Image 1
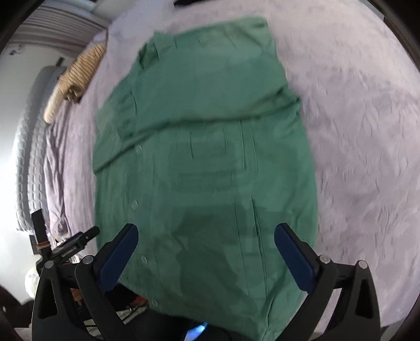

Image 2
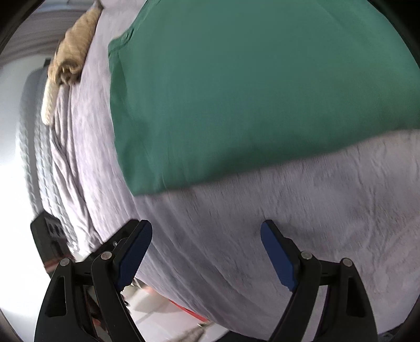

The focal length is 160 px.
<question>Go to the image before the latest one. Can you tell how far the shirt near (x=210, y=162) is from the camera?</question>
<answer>9.4 inches</answer>
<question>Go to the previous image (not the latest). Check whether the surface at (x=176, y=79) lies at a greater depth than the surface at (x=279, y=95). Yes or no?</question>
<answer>yes</answer>
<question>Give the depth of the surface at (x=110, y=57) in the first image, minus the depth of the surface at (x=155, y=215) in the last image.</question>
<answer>11.0 inches</answer>
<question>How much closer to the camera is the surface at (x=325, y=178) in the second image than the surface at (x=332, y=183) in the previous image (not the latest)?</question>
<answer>2.5 inches</answer>
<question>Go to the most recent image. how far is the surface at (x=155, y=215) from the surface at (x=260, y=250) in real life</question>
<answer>5.8 inches</answer>
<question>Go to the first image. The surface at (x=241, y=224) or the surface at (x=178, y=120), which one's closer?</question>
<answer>the surface at (x=241, y=224)</answer>
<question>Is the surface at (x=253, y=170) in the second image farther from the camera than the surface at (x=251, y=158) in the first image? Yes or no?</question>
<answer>no</answer>
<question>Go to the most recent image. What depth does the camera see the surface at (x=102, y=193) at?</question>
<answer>14.4 inches</answer>
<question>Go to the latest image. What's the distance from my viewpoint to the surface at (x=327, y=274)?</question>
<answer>2.1 inches</answer>
